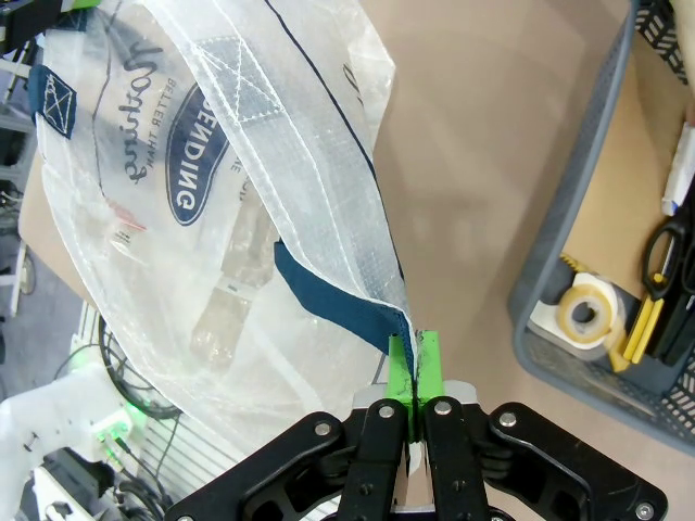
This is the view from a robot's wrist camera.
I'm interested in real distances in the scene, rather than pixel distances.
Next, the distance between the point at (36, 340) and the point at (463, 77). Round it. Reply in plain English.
Just about 113 inches.

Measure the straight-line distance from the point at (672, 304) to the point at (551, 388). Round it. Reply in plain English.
They're about 6 inches apart.

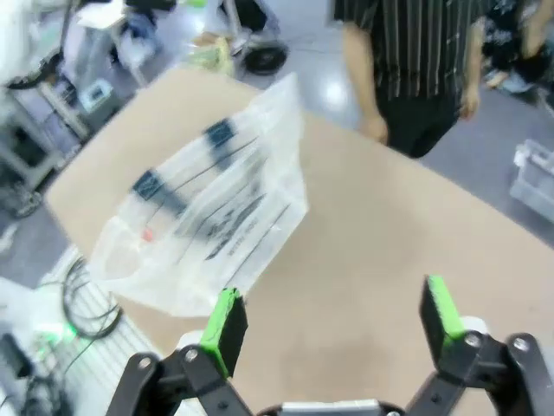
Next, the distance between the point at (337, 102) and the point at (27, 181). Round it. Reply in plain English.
Just about 104 inches.

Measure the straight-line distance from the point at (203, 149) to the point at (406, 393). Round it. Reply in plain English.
They're about 19 inches apart.

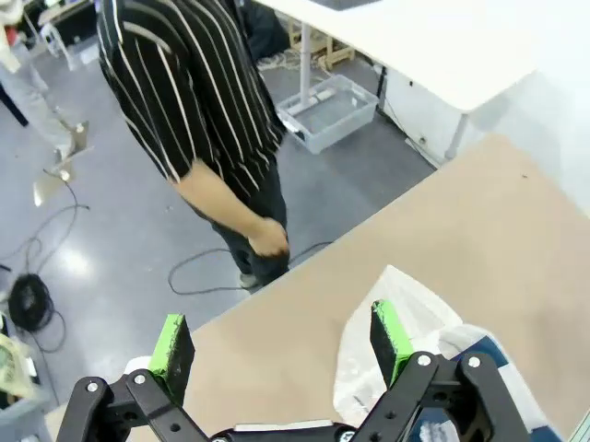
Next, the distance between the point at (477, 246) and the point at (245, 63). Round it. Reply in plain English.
Just about 21 inches.

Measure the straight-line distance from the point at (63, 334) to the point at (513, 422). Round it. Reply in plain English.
They're about 80 inches apart.

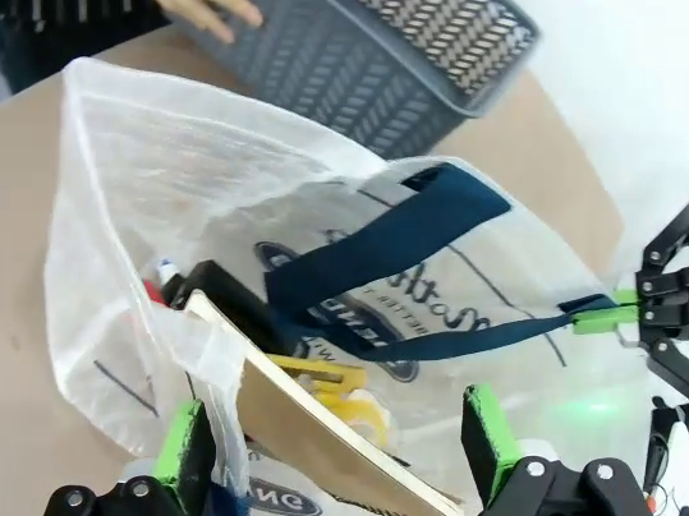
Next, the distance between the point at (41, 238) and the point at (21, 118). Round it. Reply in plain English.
Just about 5 inches.

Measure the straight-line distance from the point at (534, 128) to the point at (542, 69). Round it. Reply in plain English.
They're about 9 inches apart.

